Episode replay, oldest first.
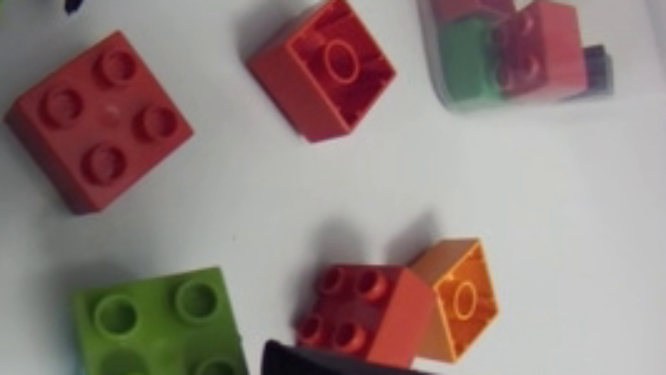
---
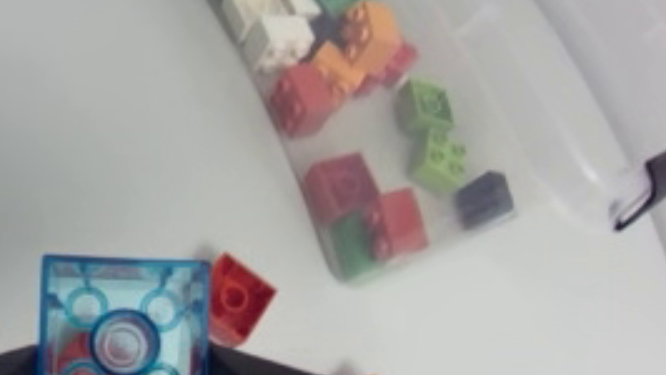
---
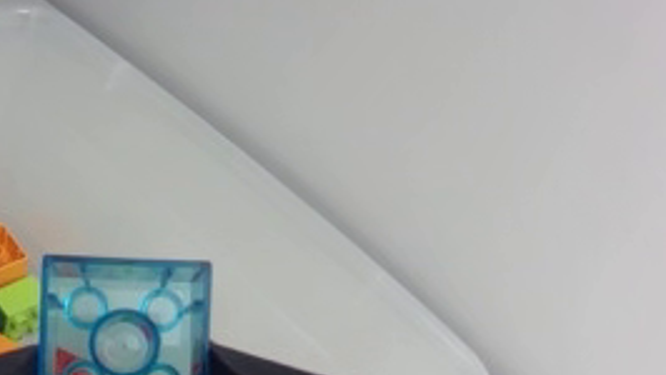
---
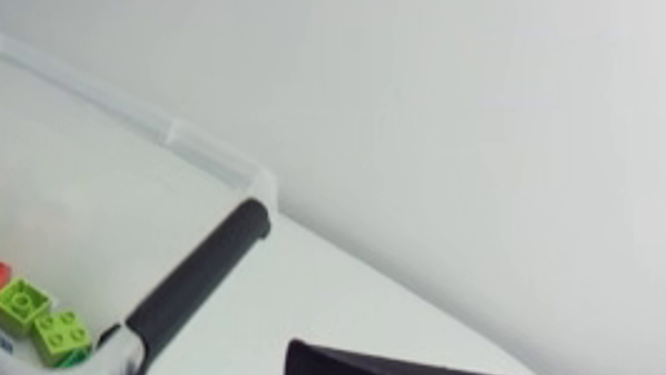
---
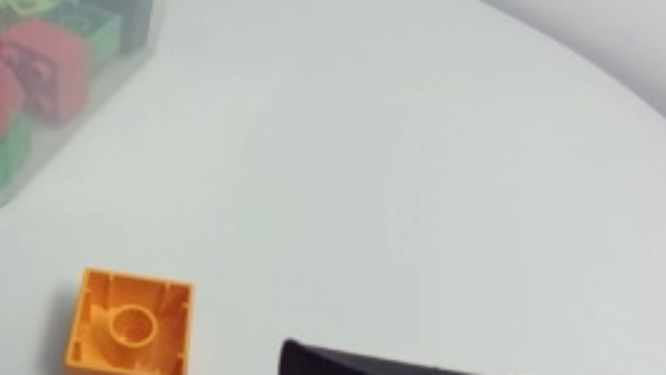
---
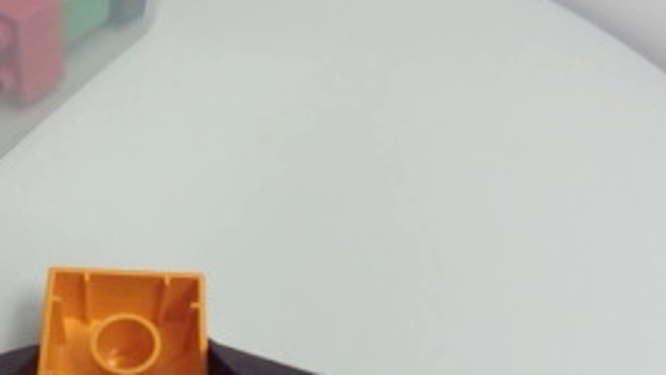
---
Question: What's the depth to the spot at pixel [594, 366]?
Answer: 165 mm

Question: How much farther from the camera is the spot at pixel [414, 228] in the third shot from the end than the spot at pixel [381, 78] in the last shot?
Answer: 347 mm

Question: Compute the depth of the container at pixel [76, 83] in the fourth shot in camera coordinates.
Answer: 309 mm

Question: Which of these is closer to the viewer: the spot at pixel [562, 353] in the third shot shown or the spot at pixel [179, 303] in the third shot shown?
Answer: The spot at pixel [179, 303] in the third shot shown

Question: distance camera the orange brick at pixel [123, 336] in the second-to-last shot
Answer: 147 mm

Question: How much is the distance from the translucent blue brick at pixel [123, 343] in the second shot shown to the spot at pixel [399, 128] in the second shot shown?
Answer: 169 mm

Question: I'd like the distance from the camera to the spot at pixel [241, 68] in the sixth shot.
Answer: 212 mm

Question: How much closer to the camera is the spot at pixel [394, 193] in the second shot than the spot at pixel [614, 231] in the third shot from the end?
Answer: 264 mm

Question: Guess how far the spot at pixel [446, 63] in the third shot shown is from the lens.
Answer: 443 mm

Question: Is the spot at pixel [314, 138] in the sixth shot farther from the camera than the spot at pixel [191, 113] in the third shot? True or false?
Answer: False

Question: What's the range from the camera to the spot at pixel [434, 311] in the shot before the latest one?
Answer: 213 mm

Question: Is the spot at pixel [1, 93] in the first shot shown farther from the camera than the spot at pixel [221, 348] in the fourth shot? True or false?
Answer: False

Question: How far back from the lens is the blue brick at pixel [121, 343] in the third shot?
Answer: 91 mm

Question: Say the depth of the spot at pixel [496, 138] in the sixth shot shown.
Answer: 236 mm

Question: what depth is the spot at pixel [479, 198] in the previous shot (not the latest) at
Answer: 272 mm

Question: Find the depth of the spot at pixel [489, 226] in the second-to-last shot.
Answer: 260 mm

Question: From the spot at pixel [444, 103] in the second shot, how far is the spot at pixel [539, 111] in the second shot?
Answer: 53 mm

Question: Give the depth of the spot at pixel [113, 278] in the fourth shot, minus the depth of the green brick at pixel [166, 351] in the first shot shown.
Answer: 242 mm

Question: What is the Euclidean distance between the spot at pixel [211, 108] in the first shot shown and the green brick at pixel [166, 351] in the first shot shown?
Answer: 78 mm

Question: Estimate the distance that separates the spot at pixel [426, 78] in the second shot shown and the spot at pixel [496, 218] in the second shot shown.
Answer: 57 mm

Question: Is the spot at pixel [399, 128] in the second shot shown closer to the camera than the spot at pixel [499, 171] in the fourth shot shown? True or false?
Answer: True

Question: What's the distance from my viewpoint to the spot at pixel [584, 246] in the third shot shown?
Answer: 434 mm

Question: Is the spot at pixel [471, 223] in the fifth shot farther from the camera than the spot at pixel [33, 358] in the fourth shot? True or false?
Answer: False

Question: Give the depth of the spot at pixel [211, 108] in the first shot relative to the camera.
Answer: 160 mm

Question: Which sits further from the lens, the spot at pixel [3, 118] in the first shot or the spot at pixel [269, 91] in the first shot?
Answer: The spot at pixel [269, 91] in the first shot

